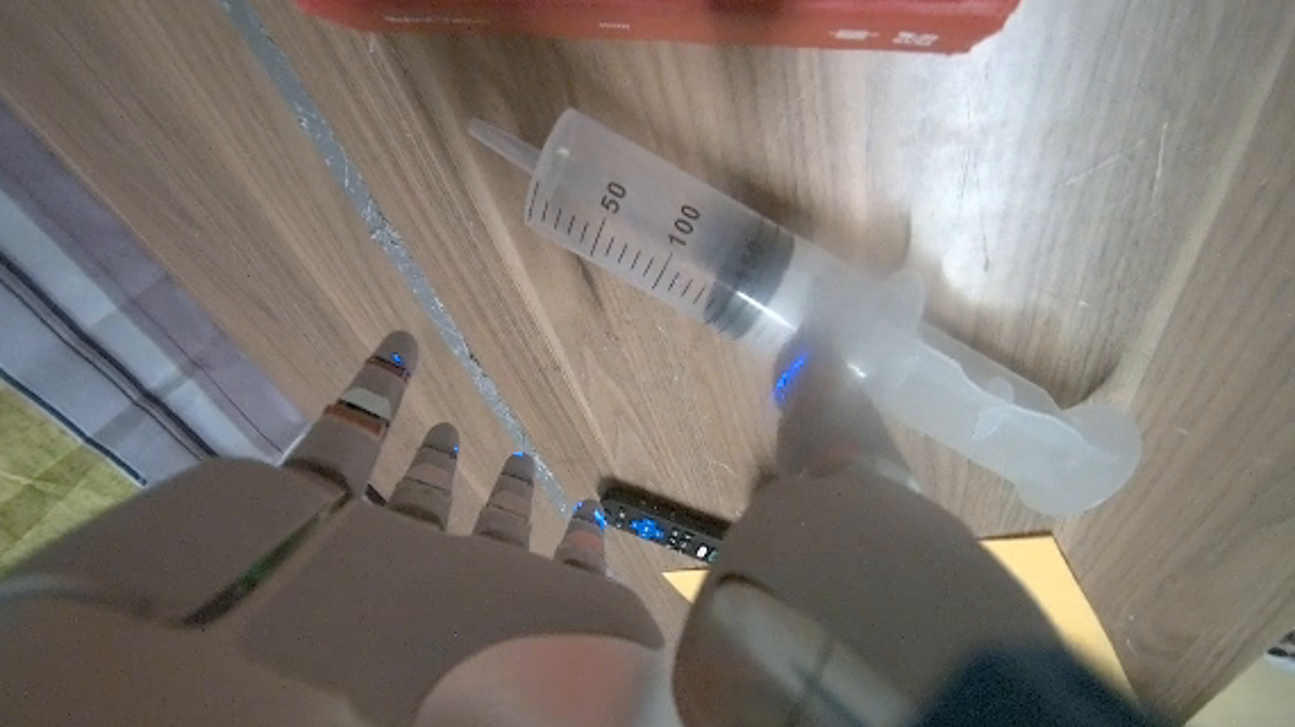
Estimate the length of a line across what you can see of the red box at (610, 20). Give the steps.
Actual size ≈ 22.7 cm
Opposite edges: (335, 20), (1005, 20)
Apparent size = 1005 - 335 = 670 px
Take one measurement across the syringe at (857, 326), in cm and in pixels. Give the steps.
Actual size ≈ 26.6 cm
Opposite edges: (536, 147), (1127, 477)
Apparent size = sqrt((1127 - 536)^2 + (477 - 147)^2) = 677 px
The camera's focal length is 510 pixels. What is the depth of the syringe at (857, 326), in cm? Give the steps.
Distance from the camera = focal length * actual size / apparent size = 510 * 26.6 / 677 = 20.0 cm
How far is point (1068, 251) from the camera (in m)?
0.196
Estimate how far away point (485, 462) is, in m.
0.466
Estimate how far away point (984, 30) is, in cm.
13.9
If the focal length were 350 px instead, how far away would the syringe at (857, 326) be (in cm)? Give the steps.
Distance from the camera = focal length * actual size / apparent size = 350 * 26.6 / 677 = 13.8 cm
